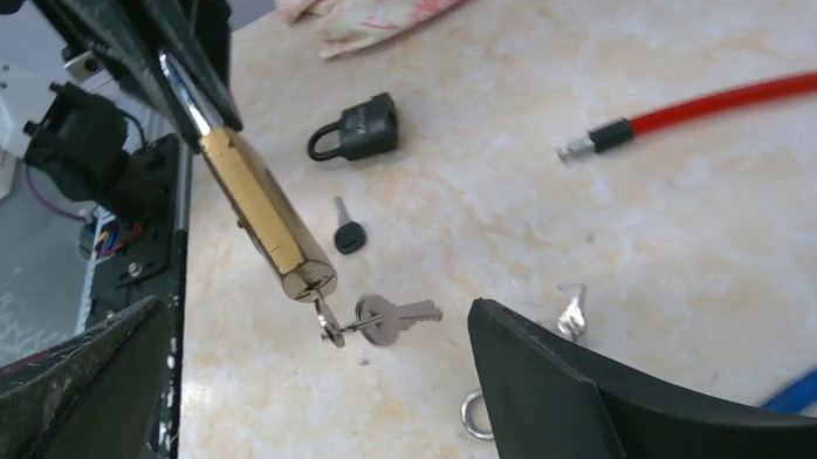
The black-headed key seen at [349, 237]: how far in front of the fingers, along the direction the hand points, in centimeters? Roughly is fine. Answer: About 19 centimeters
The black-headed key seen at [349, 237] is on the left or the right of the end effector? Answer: Right
